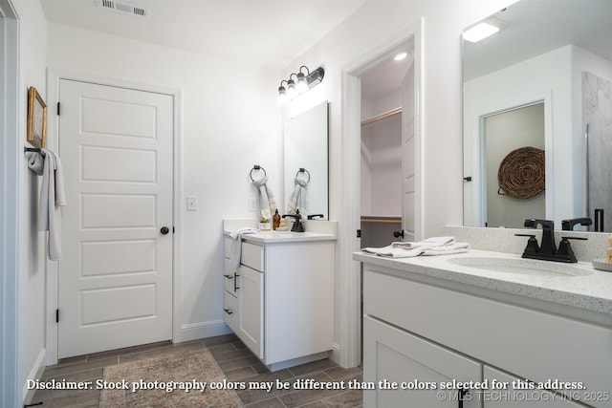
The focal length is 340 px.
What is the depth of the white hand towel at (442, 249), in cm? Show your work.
Edge pixels: (421, 253), (469, 247)
True span ≈ 19.6 cm
Span in the image = √((469 − 421)² + (253 − 247)²) = 48 px
Depth = focal length × true span / span in the image = 340 × 19.6 / 48 = 138.8 cm
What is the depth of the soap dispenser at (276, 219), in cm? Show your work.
Edge pixels: (276, 208), (276, 229)
True span ≈ 18.7 cm
Span in the image = 229 − 208 = 21 px
Depth = focal length × true span / span in the image = 340 × 18.7 / 21 = 302.8 cm
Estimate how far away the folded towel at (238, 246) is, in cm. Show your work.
Edge pixels: (257, 228), (234, 270)
True span ≈ 35.0 cm
Span in the image = √((257 − 234)² + (270 − 228)²) = 48 px
Depth = focal length × true span / span in the image = 340 × 35.0 / 48 = 247.9 cm
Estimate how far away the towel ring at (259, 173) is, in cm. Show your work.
Edge pixels: (249, 173), (266, 173)
True span ≈ 16.4 cm
Span in the image = 266 − 249 = 17 px
Depth = focal length × true span / span in the image = 340 × 16.4 / 17 = 328.0 cm
